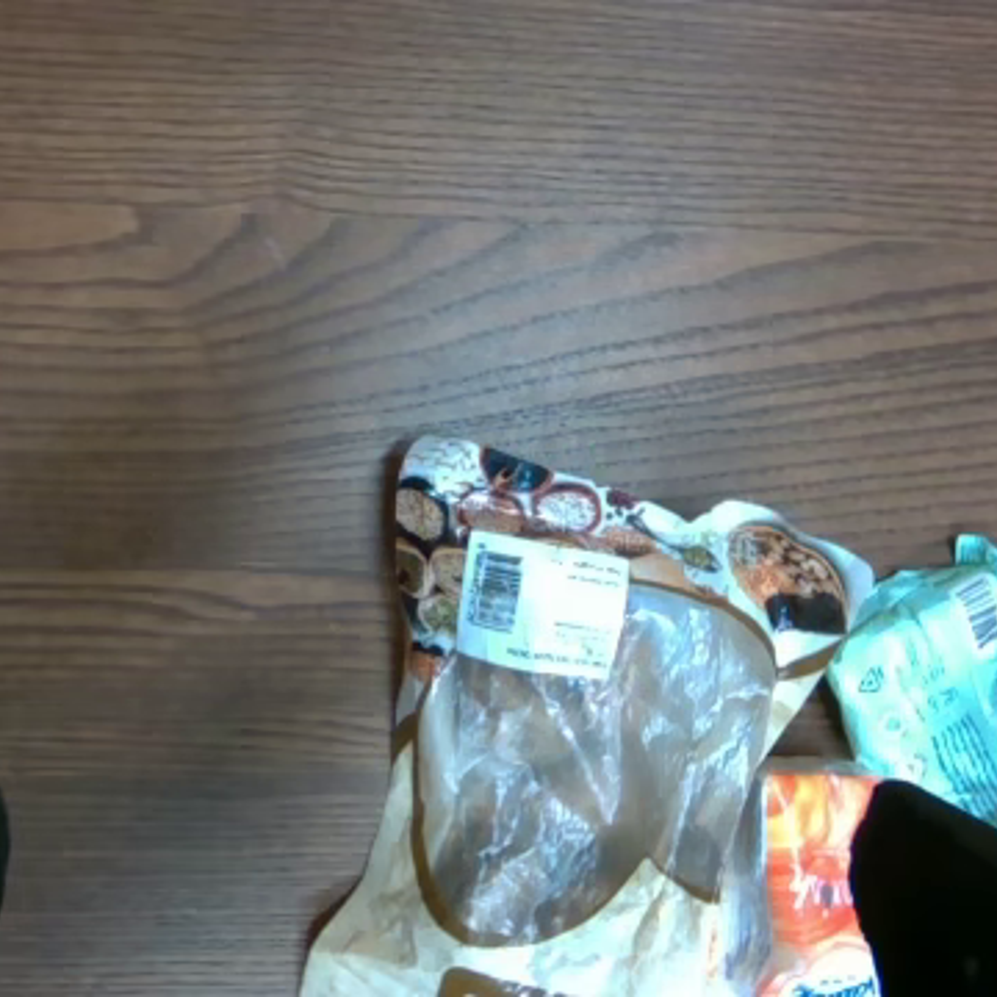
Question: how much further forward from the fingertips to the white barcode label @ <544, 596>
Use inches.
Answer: 6.3 inches

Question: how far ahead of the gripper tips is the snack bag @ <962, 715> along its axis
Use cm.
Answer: 17.7 centimeters

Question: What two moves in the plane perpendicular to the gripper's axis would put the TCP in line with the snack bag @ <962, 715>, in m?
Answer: right 0.189 meters; down 0.133 meters

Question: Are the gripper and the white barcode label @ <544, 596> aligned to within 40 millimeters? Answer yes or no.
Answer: no

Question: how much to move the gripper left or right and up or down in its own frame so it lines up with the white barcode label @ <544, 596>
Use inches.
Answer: right 1.4 inches; down 2.8 inches

